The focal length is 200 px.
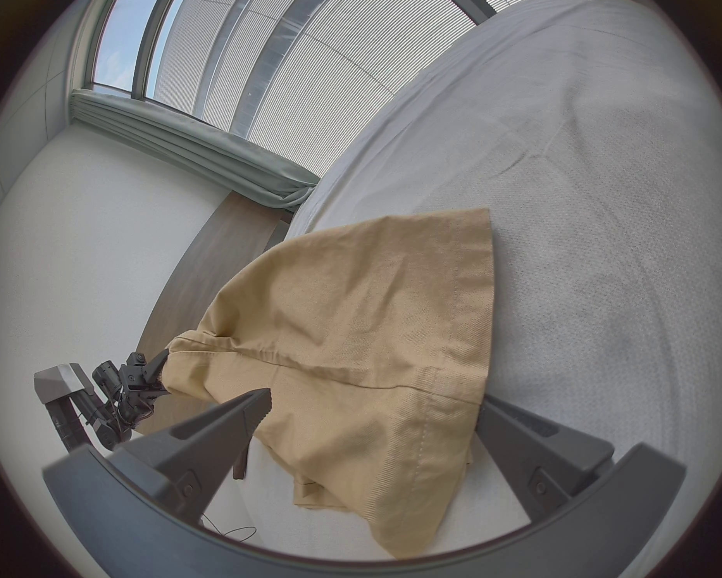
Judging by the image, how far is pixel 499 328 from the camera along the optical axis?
3.54 inches

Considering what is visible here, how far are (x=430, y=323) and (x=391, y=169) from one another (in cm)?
27.9

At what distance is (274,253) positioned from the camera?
0.195m

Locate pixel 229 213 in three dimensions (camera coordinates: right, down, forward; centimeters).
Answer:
(-81.7, -47.1, 106.7)

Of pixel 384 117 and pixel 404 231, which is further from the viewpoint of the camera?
pixel 384 117

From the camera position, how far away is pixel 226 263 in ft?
3.142

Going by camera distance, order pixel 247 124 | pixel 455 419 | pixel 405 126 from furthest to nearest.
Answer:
pixel 247 124 → pixel 405 126 → pixel 455 419

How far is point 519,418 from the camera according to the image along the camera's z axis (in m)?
0.050

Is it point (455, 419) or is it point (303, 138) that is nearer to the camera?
point (455, 419)

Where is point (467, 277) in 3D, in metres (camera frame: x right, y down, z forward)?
(0.054, -0.006, 0.094)

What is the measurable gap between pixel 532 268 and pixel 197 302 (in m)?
1.131

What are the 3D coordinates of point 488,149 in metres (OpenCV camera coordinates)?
(0.110, -0.122, 0.134)

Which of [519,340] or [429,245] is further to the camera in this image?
[429,245]

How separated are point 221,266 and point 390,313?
3.687 ft

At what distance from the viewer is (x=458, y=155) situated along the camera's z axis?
0.164 meters

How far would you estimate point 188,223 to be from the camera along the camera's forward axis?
92.7 cm

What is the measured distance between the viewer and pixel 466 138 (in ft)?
0.535

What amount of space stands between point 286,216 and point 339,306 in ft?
4.539

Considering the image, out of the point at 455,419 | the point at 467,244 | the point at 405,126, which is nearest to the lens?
the point at 455,419

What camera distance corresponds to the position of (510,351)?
8.1cm

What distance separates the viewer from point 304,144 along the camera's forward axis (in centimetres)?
101.9

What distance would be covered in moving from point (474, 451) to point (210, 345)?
0.318 meters

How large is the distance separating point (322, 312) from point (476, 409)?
12.3 cm
